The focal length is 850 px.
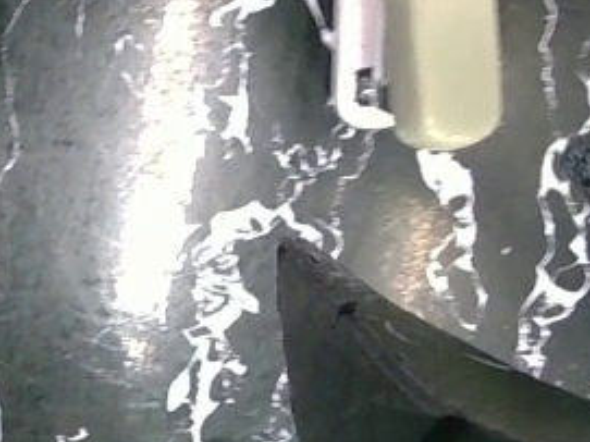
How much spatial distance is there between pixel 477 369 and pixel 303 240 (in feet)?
0.73

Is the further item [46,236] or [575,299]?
[575,299]

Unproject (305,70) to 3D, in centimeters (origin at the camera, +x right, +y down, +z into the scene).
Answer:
(0.3, -5.2, 29.4)

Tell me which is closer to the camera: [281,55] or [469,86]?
[469,86]

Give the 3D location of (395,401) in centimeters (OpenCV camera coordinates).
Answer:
(0.9, 1.8, 8.9)

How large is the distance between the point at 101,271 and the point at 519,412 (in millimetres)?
227

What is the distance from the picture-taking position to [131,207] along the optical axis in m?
0.29

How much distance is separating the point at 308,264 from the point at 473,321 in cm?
23.9

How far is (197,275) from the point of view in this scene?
30.6 centimetres

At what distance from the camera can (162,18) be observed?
0.27 meters

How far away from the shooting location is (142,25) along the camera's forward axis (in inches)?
10.51

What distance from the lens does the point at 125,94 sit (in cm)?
27.3

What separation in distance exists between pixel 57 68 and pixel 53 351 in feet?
0.33

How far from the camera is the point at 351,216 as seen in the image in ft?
1.05

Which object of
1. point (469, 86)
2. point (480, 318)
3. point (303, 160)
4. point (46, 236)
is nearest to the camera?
point (469, 86)

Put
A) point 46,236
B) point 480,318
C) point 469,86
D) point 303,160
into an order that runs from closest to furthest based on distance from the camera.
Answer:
point 469,86
point 46,236
point 303,160
point 480,318

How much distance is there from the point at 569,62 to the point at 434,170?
65 mm

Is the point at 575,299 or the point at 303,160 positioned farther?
the point at 575,299

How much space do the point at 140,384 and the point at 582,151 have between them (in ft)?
0.58

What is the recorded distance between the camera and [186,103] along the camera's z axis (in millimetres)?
282

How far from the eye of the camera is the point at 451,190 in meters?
0.33

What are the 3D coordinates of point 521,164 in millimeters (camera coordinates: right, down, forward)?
(84, -22, 341)

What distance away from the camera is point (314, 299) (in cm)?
12.4
